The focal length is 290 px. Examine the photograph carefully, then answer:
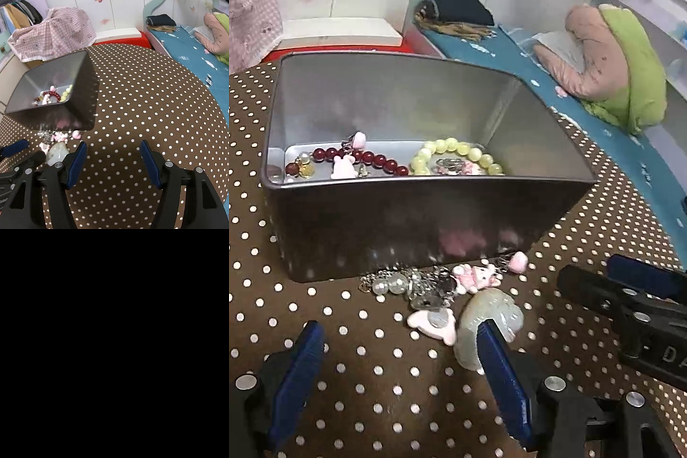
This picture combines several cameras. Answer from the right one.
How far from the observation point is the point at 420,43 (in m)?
1.174

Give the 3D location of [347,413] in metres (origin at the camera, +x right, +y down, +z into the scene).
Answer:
(-0.044, 0.078, 0.100)

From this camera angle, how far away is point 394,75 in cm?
14.9

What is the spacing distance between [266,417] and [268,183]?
0.212 ft

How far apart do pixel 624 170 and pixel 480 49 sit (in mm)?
797

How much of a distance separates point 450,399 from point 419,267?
0.220ft

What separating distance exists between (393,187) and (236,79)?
23.5 centimetres

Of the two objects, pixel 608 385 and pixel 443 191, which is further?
pixel 608 385

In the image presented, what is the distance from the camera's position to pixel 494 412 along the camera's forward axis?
0.403ft

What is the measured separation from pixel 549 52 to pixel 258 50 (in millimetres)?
1306

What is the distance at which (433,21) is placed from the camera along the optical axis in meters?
1.106

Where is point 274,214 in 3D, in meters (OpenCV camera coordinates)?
(-0.058, -0.005, 0.081)

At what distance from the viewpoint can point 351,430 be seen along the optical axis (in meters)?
0.096

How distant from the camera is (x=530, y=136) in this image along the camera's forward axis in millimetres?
173

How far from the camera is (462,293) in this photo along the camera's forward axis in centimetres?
14.3

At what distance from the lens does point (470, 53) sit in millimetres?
1084

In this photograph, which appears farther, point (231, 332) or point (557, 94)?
point (557, 94)

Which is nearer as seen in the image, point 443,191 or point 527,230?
point 443,191

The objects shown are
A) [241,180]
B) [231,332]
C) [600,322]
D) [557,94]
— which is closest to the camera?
[231,332]

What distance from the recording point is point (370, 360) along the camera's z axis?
0.116m

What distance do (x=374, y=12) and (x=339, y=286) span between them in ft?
5.143

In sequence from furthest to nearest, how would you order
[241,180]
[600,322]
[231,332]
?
[600,322] → [241,180] → [231,332]

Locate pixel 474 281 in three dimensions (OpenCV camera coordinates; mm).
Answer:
(9, 27, 152)
